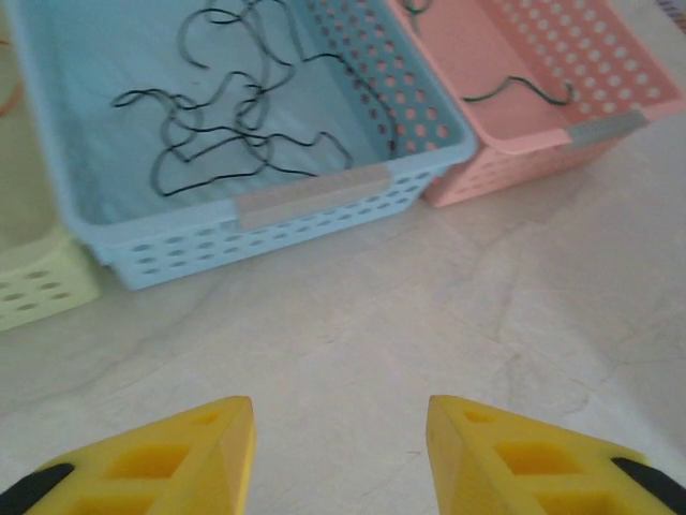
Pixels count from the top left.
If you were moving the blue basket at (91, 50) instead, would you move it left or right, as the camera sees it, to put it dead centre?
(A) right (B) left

A

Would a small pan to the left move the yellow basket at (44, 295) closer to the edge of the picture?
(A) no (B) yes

A

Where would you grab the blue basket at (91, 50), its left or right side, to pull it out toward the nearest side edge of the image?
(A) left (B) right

A

